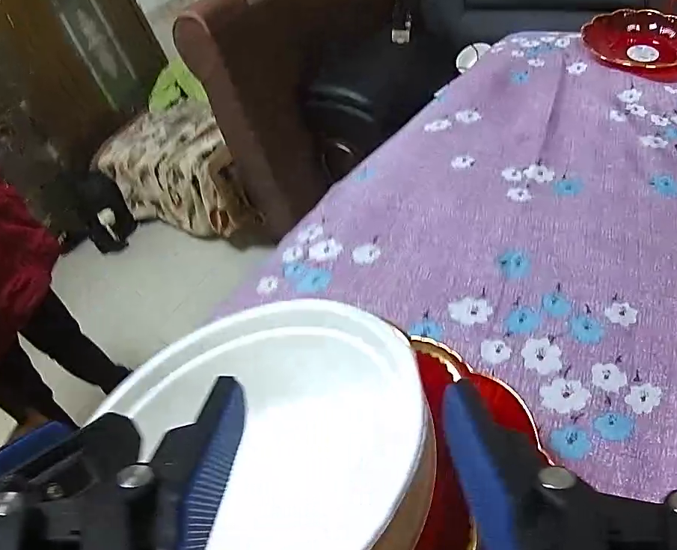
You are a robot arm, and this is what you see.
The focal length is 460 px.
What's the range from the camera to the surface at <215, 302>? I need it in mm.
1640
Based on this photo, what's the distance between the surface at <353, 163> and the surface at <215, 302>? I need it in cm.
71.0
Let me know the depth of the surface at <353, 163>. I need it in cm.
140.0
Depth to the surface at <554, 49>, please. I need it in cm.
49.9
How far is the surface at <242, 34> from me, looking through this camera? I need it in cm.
112.8
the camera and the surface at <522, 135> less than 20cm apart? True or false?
false
